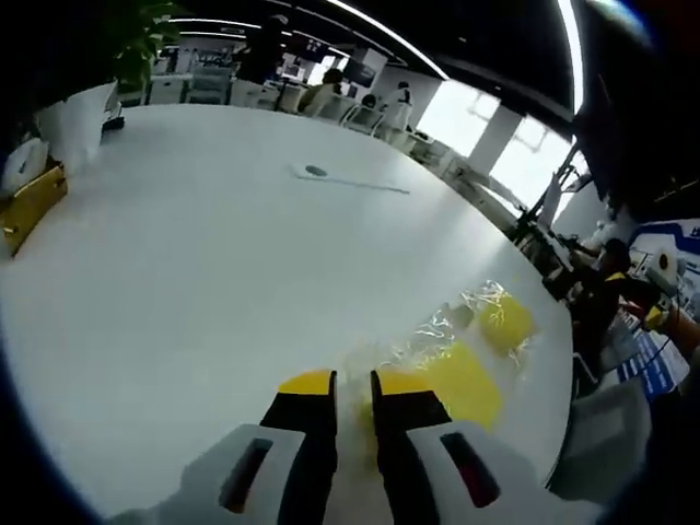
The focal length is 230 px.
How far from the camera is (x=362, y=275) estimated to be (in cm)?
23.5

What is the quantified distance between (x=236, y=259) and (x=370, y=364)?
13.9 cm

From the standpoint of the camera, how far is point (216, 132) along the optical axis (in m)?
0.373

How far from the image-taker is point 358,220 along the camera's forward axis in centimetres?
31.7

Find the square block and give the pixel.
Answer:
[464, 384]

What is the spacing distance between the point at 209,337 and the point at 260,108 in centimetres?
298.8

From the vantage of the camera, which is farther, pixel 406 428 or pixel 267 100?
pixel 267 100

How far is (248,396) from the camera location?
110mm

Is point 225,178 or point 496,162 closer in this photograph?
point 225,178

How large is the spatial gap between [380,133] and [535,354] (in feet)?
11.946

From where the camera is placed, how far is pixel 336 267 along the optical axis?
0.227m

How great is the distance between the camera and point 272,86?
6.824ft

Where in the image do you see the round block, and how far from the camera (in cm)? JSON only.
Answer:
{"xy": [504, 322], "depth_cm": 22.7}

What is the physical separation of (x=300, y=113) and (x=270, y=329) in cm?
258.5

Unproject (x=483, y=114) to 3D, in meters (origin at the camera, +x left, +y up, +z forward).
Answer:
(-2.906, 3.329, 3.810)

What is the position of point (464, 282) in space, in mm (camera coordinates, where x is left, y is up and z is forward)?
(-163, -30, 317)

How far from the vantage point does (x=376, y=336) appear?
185mm

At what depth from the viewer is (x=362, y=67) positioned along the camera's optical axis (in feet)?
8.589

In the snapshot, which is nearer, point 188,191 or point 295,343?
point 295,343
